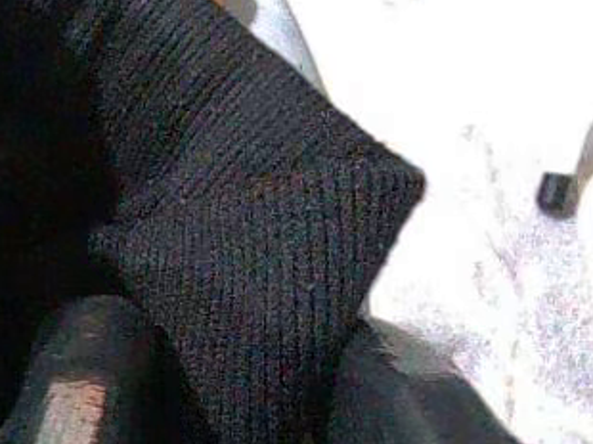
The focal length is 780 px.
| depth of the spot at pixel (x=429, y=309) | 27.6 in |
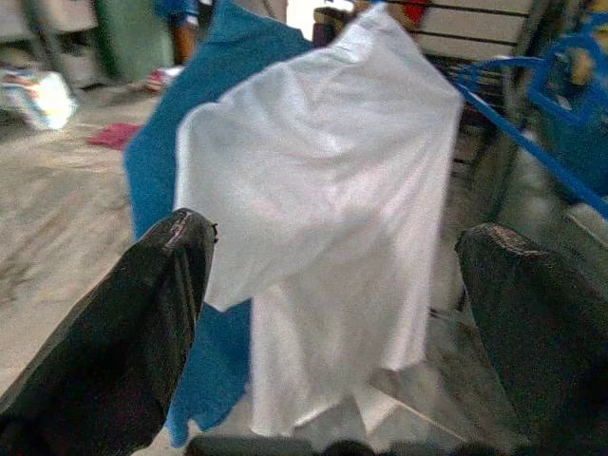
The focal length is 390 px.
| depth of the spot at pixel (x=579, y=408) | 2.5 in |
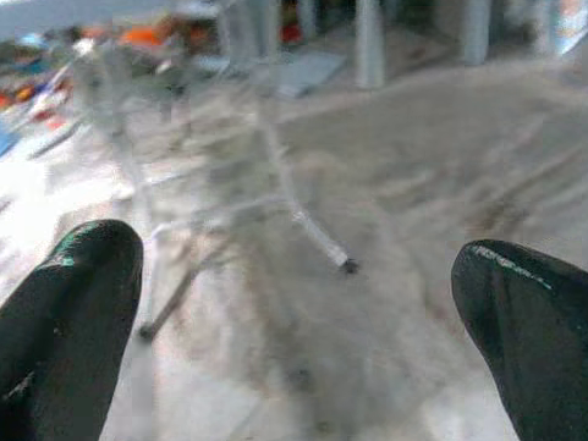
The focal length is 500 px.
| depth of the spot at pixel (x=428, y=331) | 40.5 in |
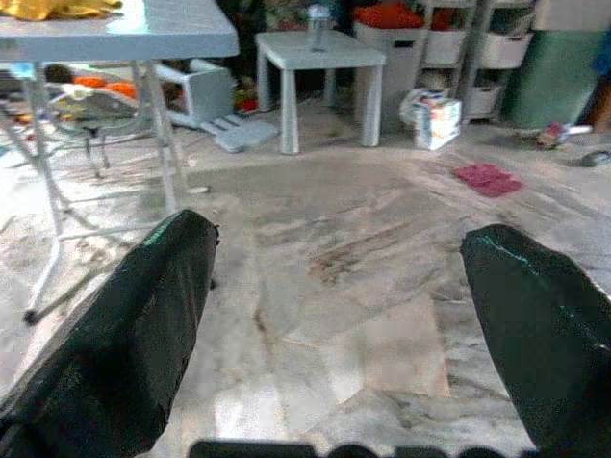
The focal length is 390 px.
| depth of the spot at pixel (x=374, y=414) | 34.2 in |
